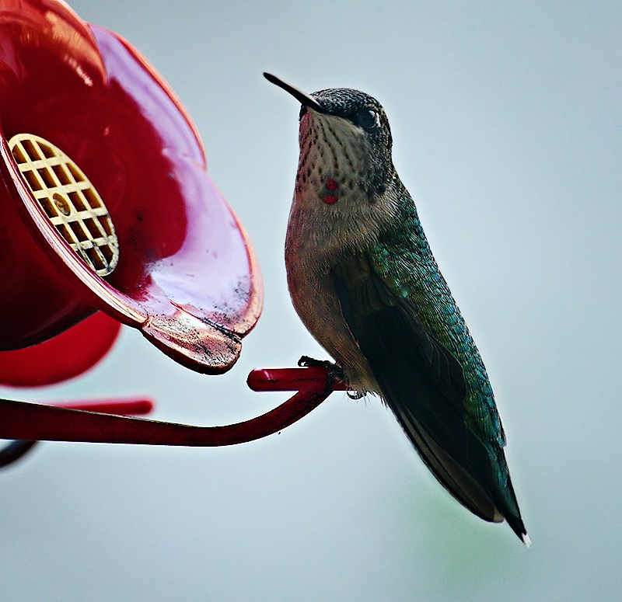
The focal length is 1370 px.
> The hummingbird @ (388,298) — how wide is it in reality?
About 2.2 centimetres
> Next: overall length of the hummingbird @ (388,298).
About 8.4 centimetres
> Longest visible extent of the yellow feeding port grate @ (68,200)?
About 2.4 centimetres
